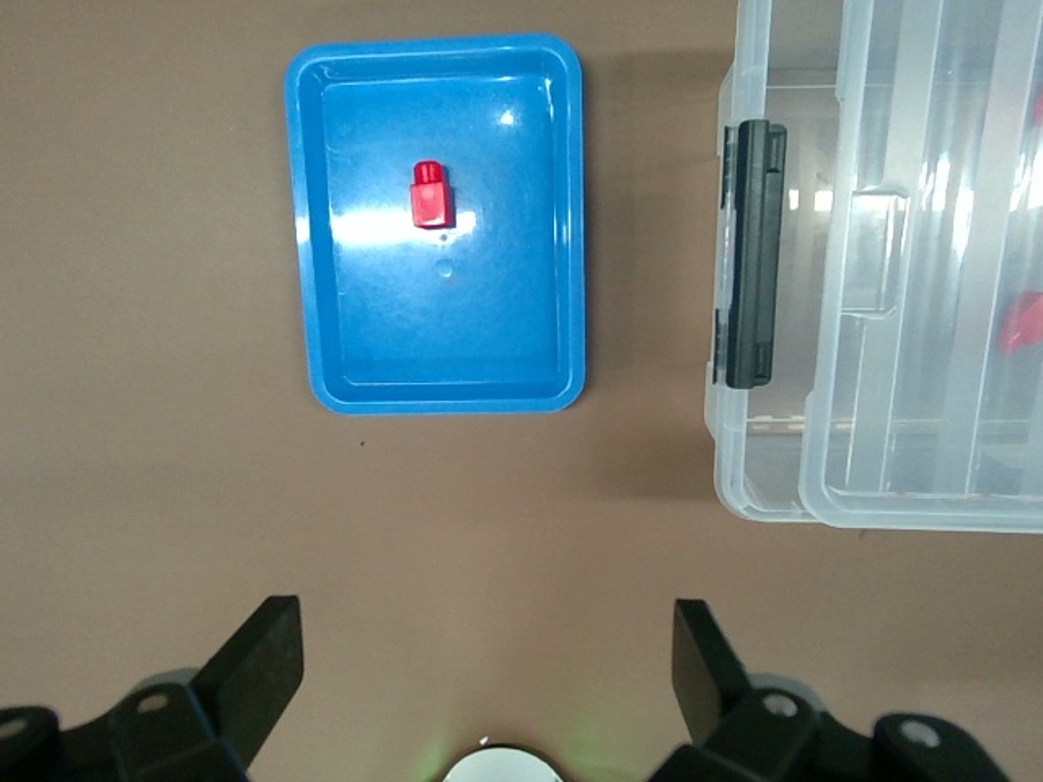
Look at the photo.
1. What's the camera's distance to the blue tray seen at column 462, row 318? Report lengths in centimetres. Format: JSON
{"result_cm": 61.7}
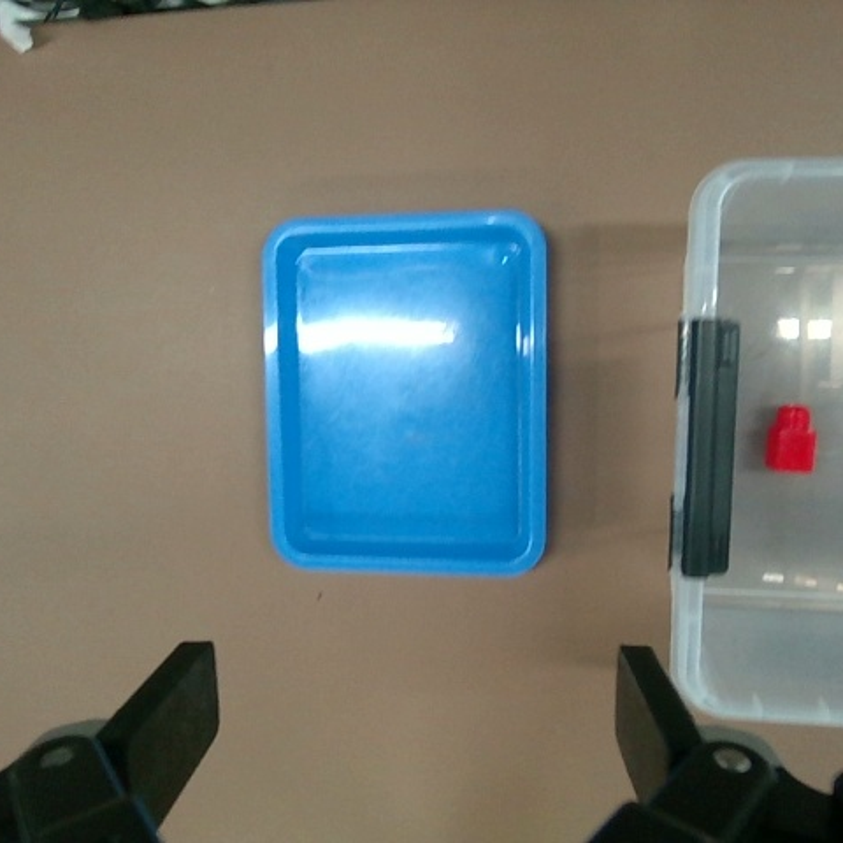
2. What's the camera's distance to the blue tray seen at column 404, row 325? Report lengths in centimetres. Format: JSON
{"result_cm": 65.2}
